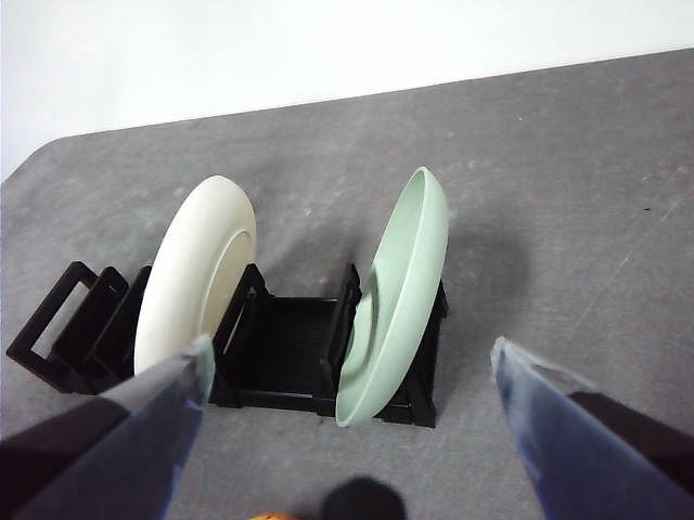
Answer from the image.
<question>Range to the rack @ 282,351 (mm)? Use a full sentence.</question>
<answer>The distance between the lens and the rack @ 282,351 is 476 mm.</answer>
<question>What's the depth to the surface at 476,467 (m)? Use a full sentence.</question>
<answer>Looking through the camera, the surface at 476,467 is about 0.361 m away.</answer>
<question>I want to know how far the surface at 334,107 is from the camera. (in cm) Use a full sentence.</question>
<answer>From the viewpoint of this photo, the surface at 334,107 is 76.9 cm away.</answer>
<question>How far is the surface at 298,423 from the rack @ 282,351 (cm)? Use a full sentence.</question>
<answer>The distance of the surface at 298,423 from the rack @ 282,351 is about 7.7 cm.</answer>
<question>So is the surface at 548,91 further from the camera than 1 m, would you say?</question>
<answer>no</answer>
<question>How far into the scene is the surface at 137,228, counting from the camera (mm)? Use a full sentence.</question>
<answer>From the lens, the surface at 137,228 is about 689 mm away.</answer>
